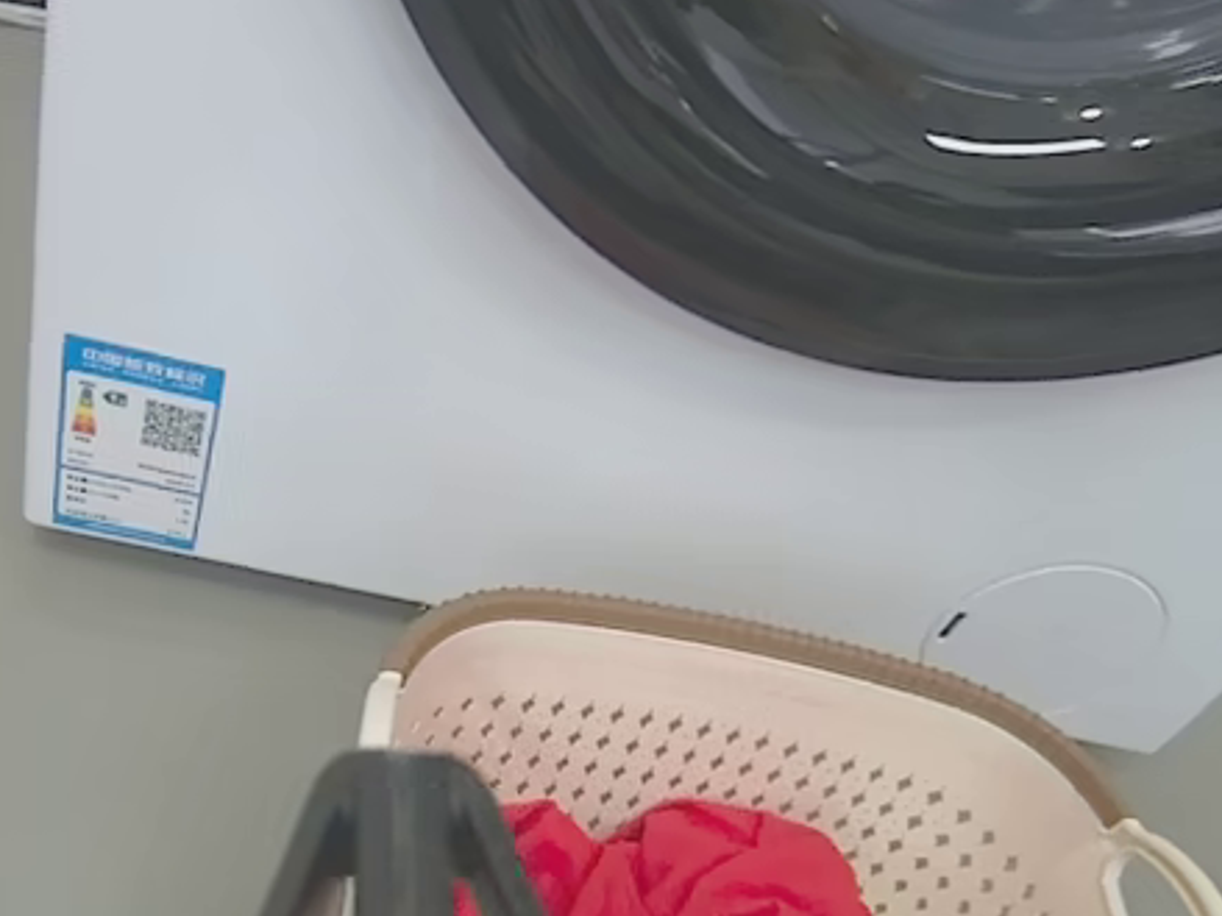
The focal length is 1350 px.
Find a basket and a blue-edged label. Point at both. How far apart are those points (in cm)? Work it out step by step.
Basket: pixel (616, 705), depth ~ 52.5 cm
Blue-edged label: pixel (135, 405), depth ~ 57.1 cm
Difference in the image plane ~ 23.2 cm
Depth difference = 57.1 - 52.5 = 4.6 cm
Straight-line distance = sqrt(difference in the image plane**2 + depth difference**2) = sqrt(23.2**2 + 4.6**2) = 23.7 cm
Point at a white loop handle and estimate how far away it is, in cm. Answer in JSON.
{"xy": [1137, 836], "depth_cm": 47.8}
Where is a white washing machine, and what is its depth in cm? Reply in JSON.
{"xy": [878, 93], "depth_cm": 45.0}
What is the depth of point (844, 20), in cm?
44.2
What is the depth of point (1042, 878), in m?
0.51
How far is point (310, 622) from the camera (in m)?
0.66
